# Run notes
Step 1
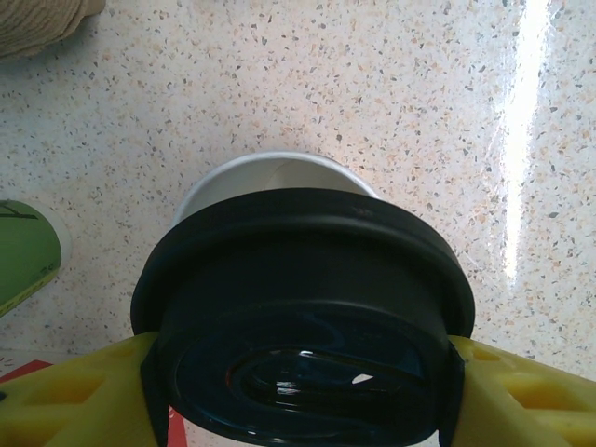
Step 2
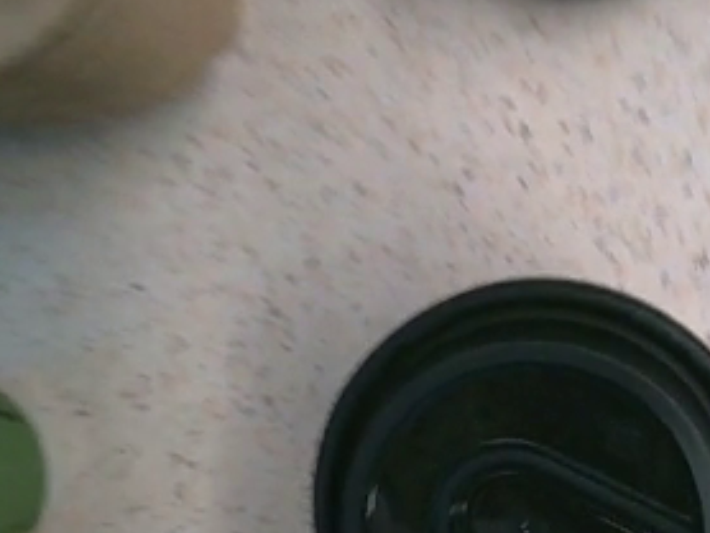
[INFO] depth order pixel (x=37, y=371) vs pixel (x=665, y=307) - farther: pixel (x=37, y=371)
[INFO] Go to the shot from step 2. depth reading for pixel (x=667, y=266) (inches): 11.3
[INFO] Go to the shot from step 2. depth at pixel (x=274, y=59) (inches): 12.9
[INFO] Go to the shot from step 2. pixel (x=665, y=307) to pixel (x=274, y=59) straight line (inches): 5.7
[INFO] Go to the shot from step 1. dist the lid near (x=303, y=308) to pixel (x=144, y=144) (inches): 8.2
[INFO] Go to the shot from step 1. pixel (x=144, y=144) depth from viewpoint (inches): 9.3
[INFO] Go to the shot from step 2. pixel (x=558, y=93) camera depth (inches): 11.8
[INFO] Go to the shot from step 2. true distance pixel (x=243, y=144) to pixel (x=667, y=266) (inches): 5.5
